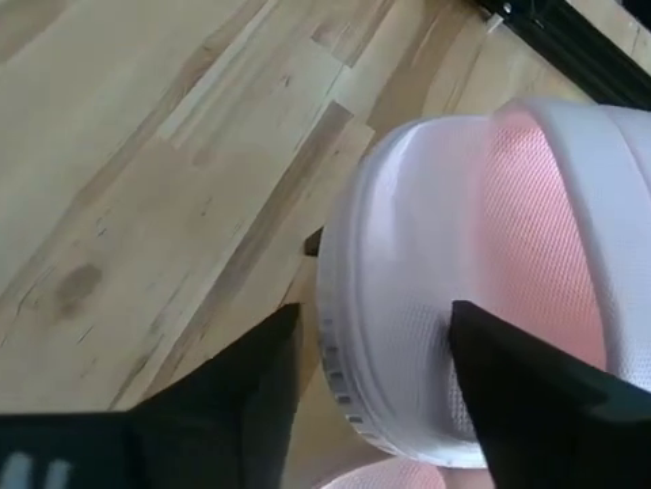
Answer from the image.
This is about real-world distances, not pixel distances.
Compute the norm of the vector from pixel (275, 412) to pixel (437, 94). Roughly 38.6 cm.
What's the camera's distance to pixel (288, 82)? Roughly 35.2 cm.
Quick check: how far is pixel (214, 147) from pixel (144, 34)? Roughly 9.7 cm.
Please tell me the depth of pixel (48, 68) as seen from the camera. Roughly 29.0 cm.
Which is the more faraway one, pixel (275, 412) or pixel (144, 34)? Pixel (144, 34).
